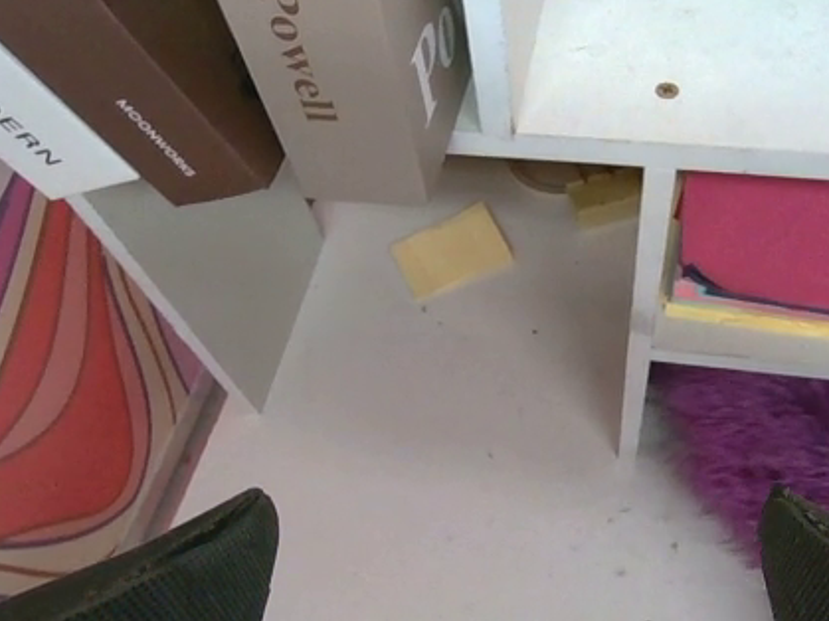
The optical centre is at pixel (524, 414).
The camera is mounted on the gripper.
> How many centimeters is the yellow note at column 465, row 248 from the camera along each axis? The axes are x forward, y left, z up; give signed x, y, z.
(55.0, 4.2, 11.8)
